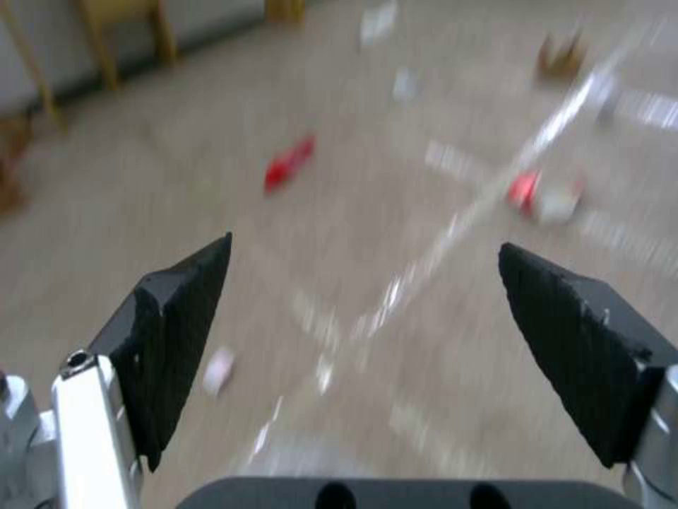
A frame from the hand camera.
In camera coordinates, the surface at (384, 141) has a depth of 41.7 inches.
Measured from the camera, the surface at (344, 217) is 34.0 inches away.
Along the optical axis, the surface at (214, 63) is offset behind the surface at (460, 220) by 34.9 inches.
The distance of the surface at (332, 26) from the surface at (664, 242) is about 63.5 inches.
